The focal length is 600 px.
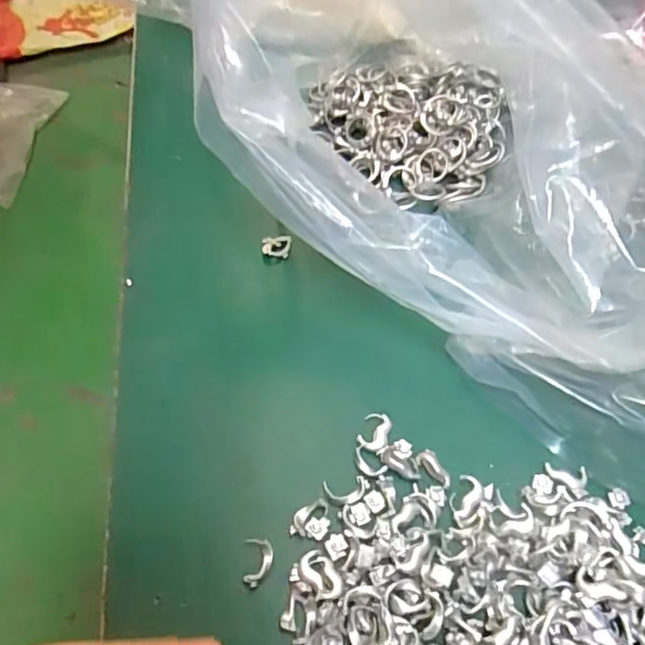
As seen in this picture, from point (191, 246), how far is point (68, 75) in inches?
51.78

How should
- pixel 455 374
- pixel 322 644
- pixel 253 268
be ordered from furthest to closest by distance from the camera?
pixel 253 268 > pixel 455 374 > pixel 322 644

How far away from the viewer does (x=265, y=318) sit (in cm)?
34.0

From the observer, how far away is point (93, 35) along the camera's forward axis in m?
1.486

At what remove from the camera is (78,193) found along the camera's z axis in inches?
48.33

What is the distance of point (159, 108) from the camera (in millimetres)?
397

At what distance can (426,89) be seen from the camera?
399 millimetres

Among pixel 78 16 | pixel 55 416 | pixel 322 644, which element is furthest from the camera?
pixel 78 16

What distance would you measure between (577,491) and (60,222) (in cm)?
115.6

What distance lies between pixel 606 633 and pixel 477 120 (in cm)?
29.6

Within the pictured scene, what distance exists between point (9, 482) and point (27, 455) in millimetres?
49

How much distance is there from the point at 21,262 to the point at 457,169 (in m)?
1.045

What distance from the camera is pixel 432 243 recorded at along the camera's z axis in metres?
0.306

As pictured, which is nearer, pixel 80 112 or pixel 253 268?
pixel 253 268

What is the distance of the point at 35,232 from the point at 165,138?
948 millimetres

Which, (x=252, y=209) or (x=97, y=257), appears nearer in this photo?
(x=252, y=209)

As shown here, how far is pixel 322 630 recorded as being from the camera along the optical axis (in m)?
0.246

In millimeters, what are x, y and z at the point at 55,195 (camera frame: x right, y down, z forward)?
(-551, -262, 1241)

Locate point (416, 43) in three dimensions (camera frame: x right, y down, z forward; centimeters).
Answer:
(6.5, -19.4, 41.8)

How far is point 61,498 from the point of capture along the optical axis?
0.921 m

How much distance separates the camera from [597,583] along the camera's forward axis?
0.249m

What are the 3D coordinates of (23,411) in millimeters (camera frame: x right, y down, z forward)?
(-509, 152, 1025)

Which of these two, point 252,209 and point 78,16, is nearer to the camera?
point 252,209
